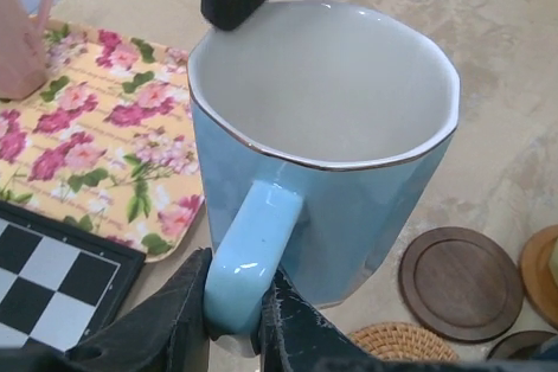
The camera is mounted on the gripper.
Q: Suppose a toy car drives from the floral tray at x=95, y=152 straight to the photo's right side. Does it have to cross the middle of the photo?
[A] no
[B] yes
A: [B]
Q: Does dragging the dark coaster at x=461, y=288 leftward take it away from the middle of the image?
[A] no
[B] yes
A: [A]
